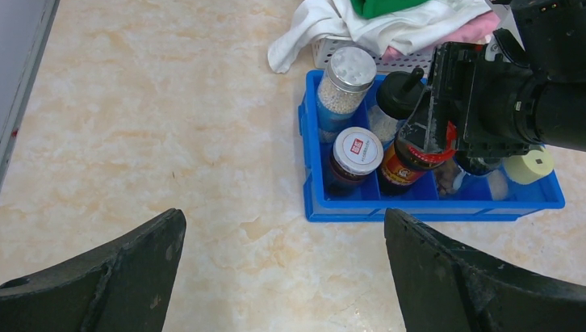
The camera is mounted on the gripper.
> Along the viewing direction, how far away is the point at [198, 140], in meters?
0.505 meters
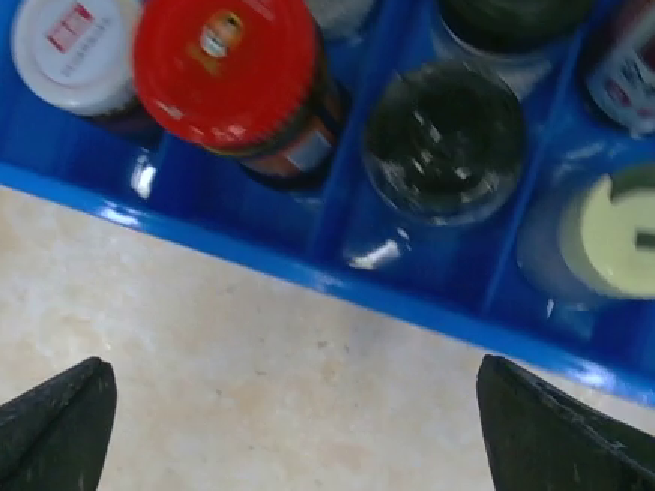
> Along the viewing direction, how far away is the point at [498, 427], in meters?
0.132 meters
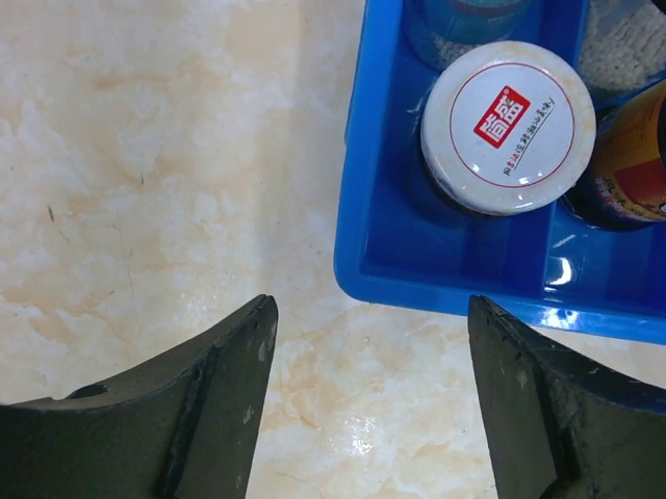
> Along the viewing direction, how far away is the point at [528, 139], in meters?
0.153 meters
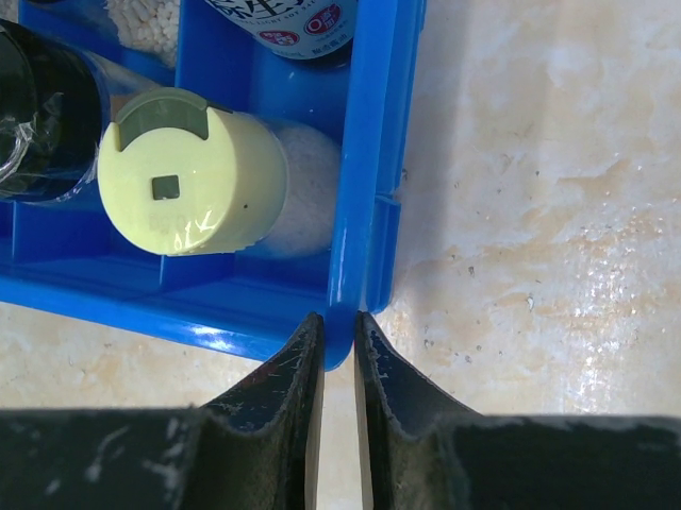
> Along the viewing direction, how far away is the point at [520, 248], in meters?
0.208 meters
